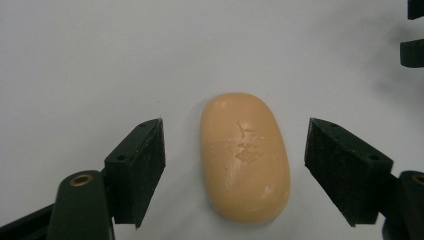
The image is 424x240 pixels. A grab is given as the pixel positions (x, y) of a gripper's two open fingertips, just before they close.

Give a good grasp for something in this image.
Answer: [[183, 154], [294, 155]]

